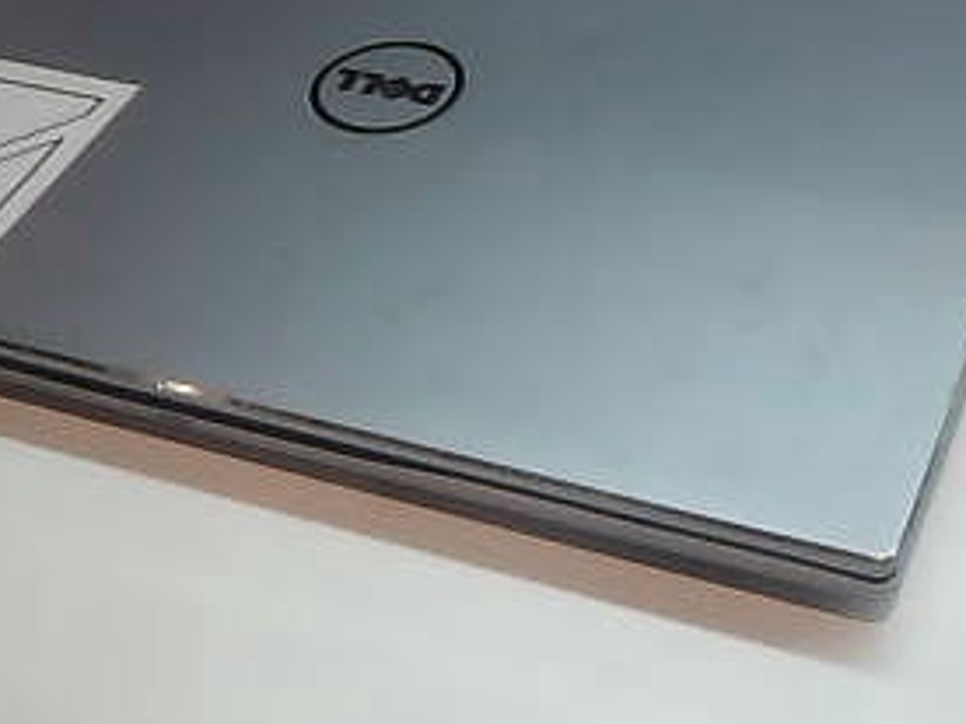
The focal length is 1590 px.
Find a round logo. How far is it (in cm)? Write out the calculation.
Position in the image: (386, 85)
Edge pixels: (313, 87), (460, 87)
Apparent span = 460 - 313 = 147 px
Physical span ≈ 3.9 cm
Distance = focal length × physical span / apparent span = 1590 × 3.9 / 147 = 42.2 cm
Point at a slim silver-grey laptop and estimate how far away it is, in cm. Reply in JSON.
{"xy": [579, 208], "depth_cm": 37.2}
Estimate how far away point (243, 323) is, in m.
0.357
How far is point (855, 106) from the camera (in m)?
0.386
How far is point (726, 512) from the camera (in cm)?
30.7
